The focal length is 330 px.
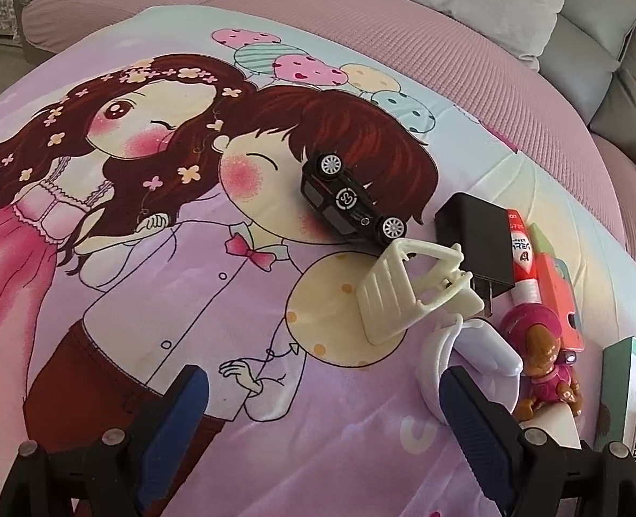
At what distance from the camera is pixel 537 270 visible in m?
0.185

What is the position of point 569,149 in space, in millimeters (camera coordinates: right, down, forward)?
(375, -172, 369)

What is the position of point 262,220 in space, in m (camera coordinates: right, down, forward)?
(-0.029, -0.020, 0.171)

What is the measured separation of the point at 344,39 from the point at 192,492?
1.465 feet

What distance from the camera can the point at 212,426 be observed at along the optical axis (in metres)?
0.116

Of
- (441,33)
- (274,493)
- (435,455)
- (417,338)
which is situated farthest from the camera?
(441,33)

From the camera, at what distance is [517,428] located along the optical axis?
70 millimetres

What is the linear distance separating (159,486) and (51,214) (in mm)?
159

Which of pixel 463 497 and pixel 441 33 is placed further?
pixel 441 33

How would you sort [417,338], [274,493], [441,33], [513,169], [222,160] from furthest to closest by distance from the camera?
[441,33]
[513,169]
[222,160]
[417,338]
[274,493]

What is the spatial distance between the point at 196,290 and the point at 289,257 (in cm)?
4.9

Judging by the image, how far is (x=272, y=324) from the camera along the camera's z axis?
14.6cm

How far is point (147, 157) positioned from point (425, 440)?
0.699 ft

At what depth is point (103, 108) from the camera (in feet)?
0.584

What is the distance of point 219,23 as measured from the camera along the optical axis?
27.6 centimetres

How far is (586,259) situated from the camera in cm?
22.7

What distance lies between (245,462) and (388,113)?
0.249 metres

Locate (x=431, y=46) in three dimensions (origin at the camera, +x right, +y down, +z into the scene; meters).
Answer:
(0.164, -0.314, 0.392)

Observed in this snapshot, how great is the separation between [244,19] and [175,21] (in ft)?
0.261

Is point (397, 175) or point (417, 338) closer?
point (417, 338)

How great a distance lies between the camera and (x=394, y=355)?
5.94 inches

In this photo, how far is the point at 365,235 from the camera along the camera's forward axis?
0.156 m

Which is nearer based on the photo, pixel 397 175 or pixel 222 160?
pixel 222 160
